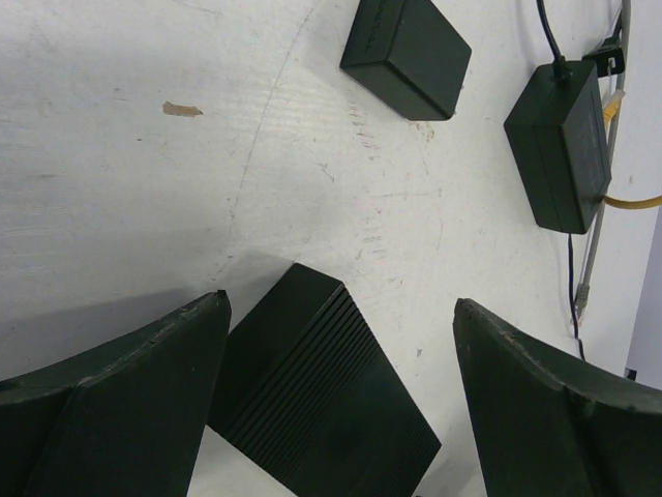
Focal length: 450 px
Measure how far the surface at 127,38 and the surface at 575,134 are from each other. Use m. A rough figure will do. About 0.25 m
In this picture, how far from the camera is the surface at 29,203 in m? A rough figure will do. About 0.12 m
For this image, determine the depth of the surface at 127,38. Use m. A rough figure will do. About 0.13 m
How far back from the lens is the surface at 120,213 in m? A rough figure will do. About 0.13 m
